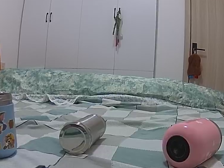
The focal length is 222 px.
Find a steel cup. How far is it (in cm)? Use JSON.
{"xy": [82, 134], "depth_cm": 41.3}
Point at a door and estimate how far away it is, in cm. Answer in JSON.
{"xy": [223, 26], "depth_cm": 210.5}
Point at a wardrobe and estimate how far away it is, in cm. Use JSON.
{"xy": [92, 5], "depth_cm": 232.5}
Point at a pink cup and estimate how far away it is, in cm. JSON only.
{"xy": [192, 142], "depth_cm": 34.6}
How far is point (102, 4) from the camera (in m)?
2.303
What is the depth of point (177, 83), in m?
1.241
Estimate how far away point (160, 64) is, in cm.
228.5
